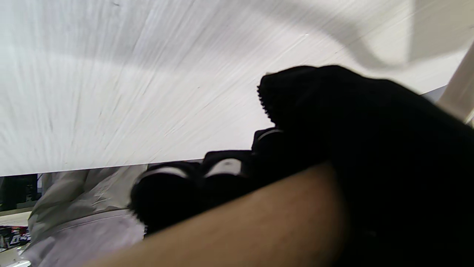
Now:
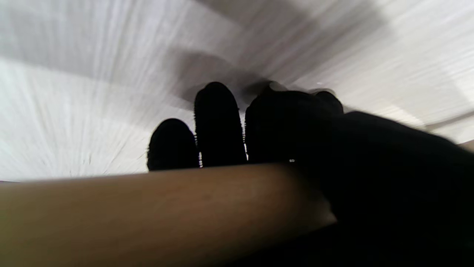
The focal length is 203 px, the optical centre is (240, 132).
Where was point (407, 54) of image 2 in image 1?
out of view
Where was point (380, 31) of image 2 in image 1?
out of view
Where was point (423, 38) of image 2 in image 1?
out of view
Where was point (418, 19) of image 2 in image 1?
out of view
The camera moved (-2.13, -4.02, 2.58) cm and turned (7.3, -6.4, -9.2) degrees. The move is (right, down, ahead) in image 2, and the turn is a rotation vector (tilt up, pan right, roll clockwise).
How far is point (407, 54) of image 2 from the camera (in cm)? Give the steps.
In image 1: out of view, so can't triangulate
Depth ≈ 8.2 cm
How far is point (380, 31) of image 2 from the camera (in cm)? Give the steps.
In image 1: out of view, so can't triangulate
Depth ≈ 7.0 cm
